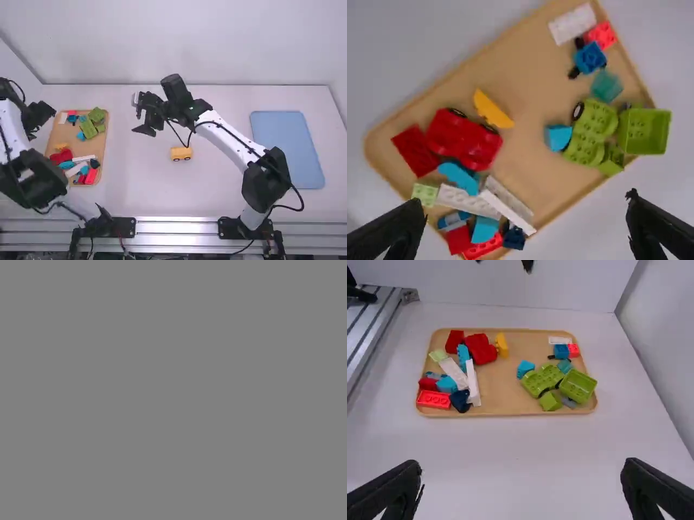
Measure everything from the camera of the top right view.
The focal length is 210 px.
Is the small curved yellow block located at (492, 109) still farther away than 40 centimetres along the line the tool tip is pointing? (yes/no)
no
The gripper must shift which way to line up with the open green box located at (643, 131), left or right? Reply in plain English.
The lateral correction needed for the open green box located at (643, 131) is to the right.
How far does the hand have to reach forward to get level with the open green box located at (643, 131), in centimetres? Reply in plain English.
The forward offset of the open green box located at (643, 131) from the gripper's fingertips along the gripper's axis is 20.5 centimetres.
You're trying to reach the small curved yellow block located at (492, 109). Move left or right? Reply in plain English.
Measured against the claw, the small curved yellow block located at (492, 109) lies left.
